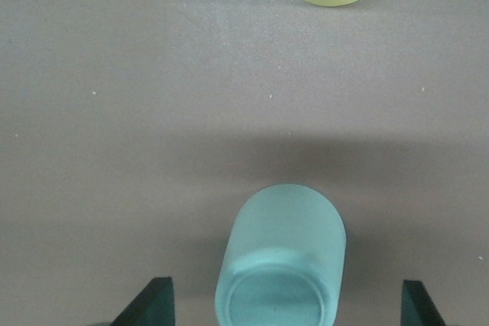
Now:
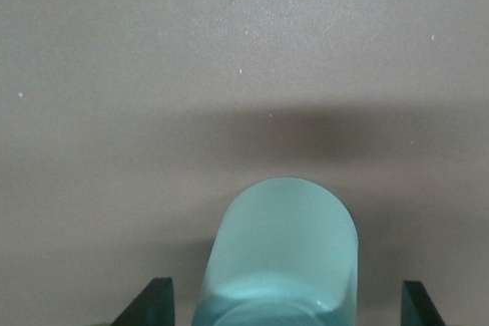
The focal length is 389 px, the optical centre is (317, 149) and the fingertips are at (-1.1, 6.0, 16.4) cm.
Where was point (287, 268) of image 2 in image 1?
[292, 247]
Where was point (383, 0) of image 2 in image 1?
[388, 56]
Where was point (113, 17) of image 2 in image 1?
[177, 42]
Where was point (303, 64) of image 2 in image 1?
[320, 97]
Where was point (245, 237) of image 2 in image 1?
[259, 224]
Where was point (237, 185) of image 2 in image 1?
[254, 187]
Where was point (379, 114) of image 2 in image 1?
[374, 144]
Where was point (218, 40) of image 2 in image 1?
[256, 70]
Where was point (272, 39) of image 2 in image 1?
[298, 75]
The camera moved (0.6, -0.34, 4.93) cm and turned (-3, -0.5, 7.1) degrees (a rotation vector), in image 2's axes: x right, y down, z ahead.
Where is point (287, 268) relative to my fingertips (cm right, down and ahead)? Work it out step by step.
In image 1: (292, 247)
Lens distortion: small
Without the rotation = (292, 247) rotated by (3, 0.5, -7.1) degrees = (307, 228)
Disparity in y = 228 − 268 = -40 px
Pixels from centre = 228 − 149 = 79 px
Depth = (focal length × move down − pixels from centre × move ahead) ÷ disparity = (389 × (-0.34) − 79 × 4.93) ÷ (-40) = (-132.26 − 389.47) ÷ (-40) = -521.73 ÷ (-40) = 13.0 cm
Right of the camera = (x − centre x) × depth ÷ focal length = (287 − 317) × 13.0 ÷ 389 = -1.0 cm
Down from the camera = (y − centre y) × depth ÷ focal length = (268 − 149) × 13.0 ÷ 389 = 4.0 cm
Offset = (right, down, depth) − fingertips = (-1.0, 4.0, 13.0) − (-1.1, 6.0, 16.4) = (0.1, -2.0, -3.4) cm
Would the fingertips close on that exact spot? no
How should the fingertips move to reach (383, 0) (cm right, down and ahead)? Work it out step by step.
In image 1: (388, 56)
Lens distortion: small
Without the rotation = (388, 56) rotated by (3, 0.5, -7.1) degrees = (379, 26)
Disparity in y = 26 − 0 = 26 px
Pixels from centre = 26 − 149 = -123 px
Depth = (focal length × move down − pixels from centre × move ahead) ÷ disparity = (389 × (-0.34) − (-123) × 4.93) ÷ 26 = (-132.26 − (-606.39)) ÷ 26 = 474.13 ÷ 26 = 18.2 cm
Right of the camera = (x − centre x) × depth ÷ focal length = (383 − 317) × 18.2 ÷ 389 = 3.1 cm
Down from the camera = (y − centre y) × depth ÷ focal length = (0 − 149) × 18.2 ÷ 389 = -7.0 cm
Offset = (right, down, depth) − fingertips = (3.1, -7.0, 18.2) − (-1.1, 6.0, 16.4) = (4.2, -13.0, 1.8) cm
Would the fingertips close on that exact spot? no
